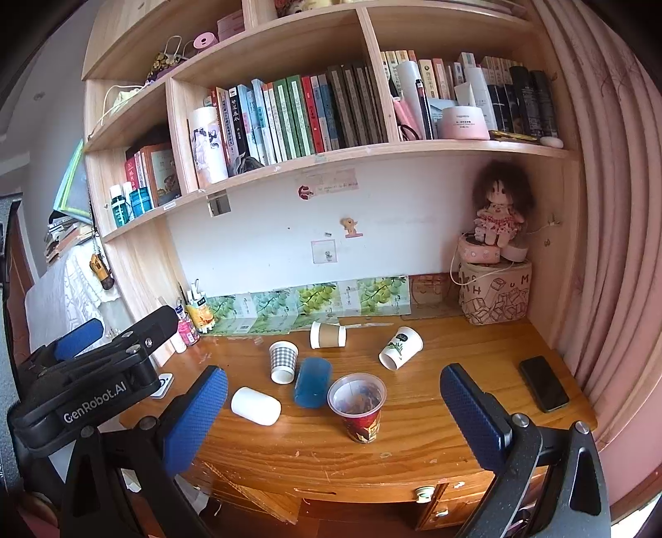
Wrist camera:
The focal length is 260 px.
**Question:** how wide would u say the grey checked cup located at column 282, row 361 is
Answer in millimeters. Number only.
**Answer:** 61

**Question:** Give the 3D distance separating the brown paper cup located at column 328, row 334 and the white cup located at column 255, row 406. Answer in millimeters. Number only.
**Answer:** 260

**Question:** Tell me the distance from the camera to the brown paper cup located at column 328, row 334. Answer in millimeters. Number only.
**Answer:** 635

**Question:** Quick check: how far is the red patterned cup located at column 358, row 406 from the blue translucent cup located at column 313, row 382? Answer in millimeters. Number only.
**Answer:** 114

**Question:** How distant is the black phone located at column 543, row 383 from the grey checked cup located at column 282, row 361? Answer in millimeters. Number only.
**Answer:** 580

